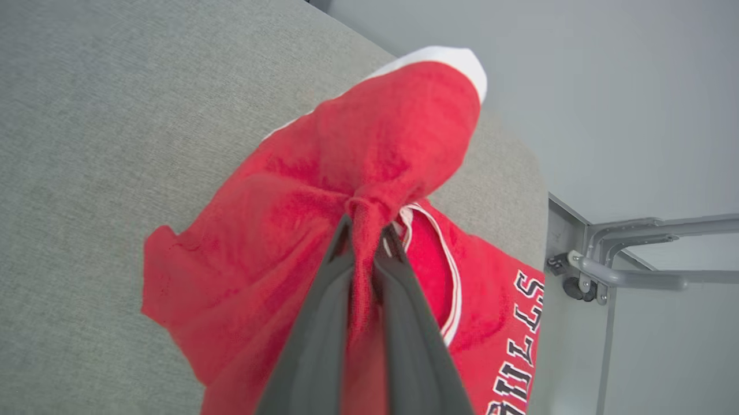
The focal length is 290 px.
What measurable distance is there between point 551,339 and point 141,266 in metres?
1.002

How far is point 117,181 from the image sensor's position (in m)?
0.183

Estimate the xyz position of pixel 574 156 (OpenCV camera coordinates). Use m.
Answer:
(0.502, -0.114, 0.678)

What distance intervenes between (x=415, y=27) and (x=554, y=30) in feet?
0.783

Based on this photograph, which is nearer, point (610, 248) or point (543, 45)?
point (543, 45)

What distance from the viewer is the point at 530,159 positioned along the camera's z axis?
0.379m

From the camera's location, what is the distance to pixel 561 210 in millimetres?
873

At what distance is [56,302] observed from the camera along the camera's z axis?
15.9 centimetres

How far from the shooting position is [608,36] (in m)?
0.433

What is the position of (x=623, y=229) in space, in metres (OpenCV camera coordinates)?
(0.752, 0.077, 0.807)

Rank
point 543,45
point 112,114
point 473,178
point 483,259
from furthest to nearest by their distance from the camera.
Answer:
1. point 543,45
2. point 473,178
3. point 483,259
4. point 112,114

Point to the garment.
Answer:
(271,242)

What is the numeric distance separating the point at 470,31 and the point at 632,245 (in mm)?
789

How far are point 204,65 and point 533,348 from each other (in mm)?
387

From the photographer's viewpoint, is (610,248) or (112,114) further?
(610,248)

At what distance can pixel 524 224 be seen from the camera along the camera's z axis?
334 mm

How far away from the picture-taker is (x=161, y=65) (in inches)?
8.33

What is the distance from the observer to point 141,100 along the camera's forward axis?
7.85 inches
